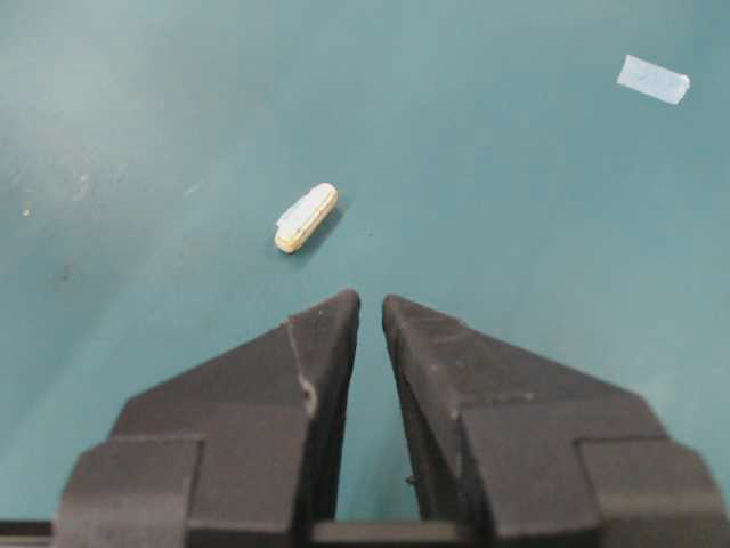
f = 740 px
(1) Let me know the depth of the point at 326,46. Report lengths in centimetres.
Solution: 24.9 centimetres
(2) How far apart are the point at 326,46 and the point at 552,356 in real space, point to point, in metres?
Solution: 0.127 metres
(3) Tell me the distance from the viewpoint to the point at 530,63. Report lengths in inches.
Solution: 10.5 inches
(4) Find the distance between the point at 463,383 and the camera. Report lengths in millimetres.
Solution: 91 millimetres
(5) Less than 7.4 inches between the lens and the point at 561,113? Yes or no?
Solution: no
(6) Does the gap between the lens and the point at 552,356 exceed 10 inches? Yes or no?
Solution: no
